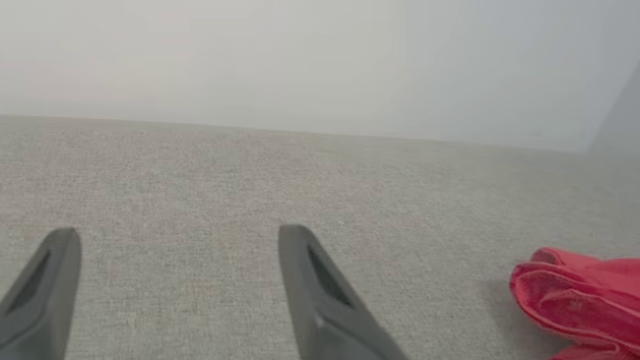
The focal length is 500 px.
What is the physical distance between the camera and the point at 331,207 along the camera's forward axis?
35.3 centimetres

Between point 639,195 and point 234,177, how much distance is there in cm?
32.3

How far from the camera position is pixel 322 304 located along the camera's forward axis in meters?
0.081

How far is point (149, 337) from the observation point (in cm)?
23.5

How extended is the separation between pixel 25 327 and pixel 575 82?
33.71 inches

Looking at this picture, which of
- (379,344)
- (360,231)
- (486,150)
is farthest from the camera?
(486,150)

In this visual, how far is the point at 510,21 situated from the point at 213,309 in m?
0.606

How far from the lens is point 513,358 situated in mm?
286

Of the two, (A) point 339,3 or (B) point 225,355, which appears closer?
(B) point 225,355

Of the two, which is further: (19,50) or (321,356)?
(19,50)

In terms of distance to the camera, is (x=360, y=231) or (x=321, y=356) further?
(x=360, y=231)

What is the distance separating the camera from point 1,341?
0.065 m

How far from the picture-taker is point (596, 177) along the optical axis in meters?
0.473

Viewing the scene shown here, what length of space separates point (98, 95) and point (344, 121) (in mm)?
332

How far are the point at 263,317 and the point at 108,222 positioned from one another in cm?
11.4

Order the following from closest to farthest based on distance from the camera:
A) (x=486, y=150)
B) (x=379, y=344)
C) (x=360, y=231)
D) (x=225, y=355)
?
(x=379, y=344), (x=225, y=355), (x=360, y=231), (x=486, y=150)

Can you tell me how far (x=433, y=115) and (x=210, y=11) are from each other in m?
0.353

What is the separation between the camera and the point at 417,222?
359 millimetres

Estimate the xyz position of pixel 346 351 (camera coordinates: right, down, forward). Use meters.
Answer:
(0.003, 0.024, 0.075)

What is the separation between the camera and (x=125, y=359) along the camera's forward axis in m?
0.222

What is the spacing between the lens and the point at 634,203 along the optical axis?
0.445 meters

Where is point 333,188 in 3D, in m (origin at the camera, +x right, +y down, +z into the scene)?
(0.009, 0.006, 0.373)

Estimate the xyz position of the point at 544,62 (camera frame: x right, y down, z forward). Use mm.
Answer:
(300, -163, 770)
